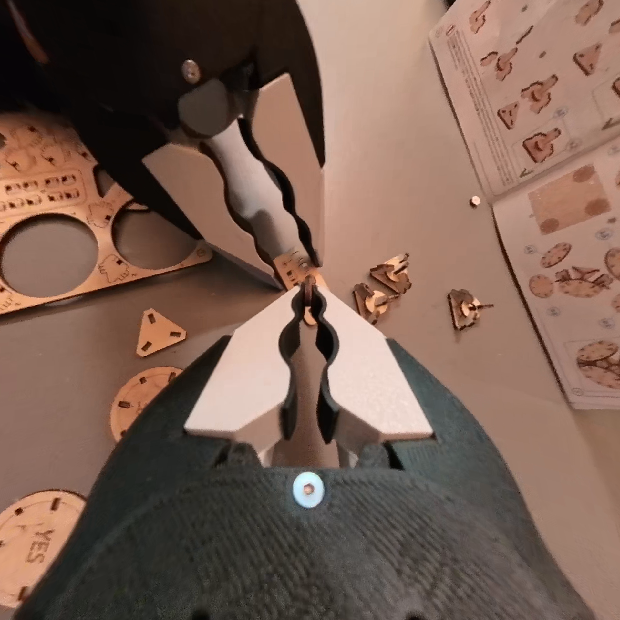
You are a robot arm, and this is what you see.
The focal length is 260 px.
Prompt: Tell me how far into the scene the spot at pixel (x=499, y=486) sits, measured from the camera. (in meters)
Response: 0.054 m.

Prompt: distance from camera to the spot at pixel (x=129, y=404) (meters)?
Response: 0.154 m.

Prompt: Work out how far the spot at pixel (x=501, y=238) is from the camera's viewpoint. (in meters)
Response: 0.227 m.

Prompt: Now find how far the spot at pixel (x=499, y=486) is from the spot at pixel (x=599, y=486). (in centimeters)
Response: 26.5 cm.

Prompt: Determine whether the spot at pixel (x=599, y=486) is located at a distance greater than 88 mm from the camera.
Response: Yes.

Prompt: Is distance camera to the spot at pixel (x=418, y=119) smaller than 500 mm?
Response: Yes.

